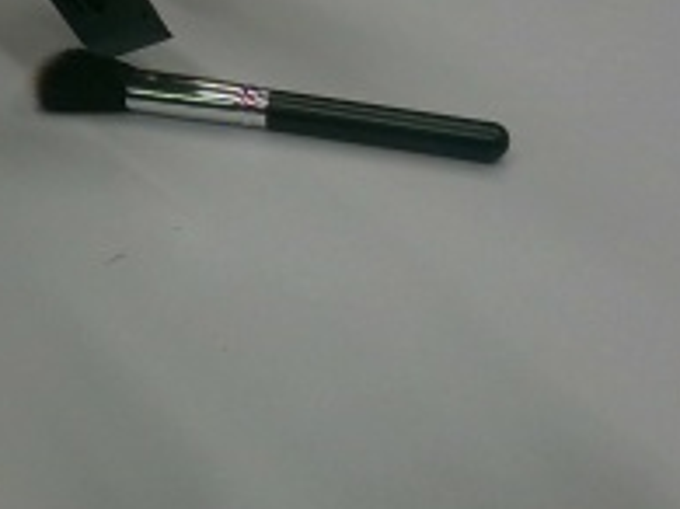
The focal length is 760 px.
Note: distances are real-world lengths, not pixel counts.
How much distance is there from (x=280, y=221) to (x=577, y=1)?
0.16 meters

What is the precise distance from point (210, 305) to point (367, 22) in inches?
5.50

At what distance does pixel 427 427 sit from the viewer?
0.18m

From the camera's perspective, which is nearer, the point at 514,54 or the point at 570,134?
the point at 570,134

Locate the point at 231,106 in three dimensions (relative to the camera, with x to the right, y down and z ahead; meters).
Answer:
(-0.034, -0.047, 0.235)

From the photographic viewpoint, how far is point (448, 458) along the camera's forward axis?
17.4cm

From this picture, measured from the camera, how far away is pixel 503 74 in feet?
0.87

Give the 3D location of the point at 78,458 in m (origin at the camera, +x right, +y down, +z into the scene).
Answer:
(-0.058, 0.045, 0.166)

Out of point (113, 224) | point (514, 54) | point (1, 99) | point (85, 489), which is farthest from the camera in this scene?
point (514, 54)

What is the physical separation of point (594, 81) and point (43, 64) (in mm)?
191

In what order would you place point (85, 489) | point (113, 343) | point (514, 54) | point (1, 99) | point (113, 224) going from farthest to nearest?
point (514, 54), point (1, 99), point (113, 224), point (113, 343), point (85, 489)

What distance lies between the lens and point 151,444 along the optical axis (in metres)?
0.17

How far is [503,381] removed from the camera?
7.38 inches

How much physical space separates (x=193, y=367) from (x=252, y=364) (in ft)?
0.05

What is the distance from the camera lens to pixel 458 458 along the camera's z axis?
174mm

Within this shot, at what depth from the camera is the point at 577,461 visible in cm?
17.6

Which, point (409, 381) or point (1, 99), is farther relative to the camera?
point (1, 99)

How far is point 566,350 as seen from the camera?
195 mm

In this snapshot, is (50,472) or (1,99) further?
(1,99)

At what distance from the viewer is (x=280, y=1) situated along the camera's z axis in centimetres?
28.8

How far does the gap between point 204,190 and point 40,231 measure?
48 mm

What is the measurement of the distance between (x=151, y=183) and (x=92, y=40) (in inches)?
1.95

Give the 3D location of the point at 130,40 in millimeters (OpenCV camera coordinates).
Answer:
(-65, -66, 226)
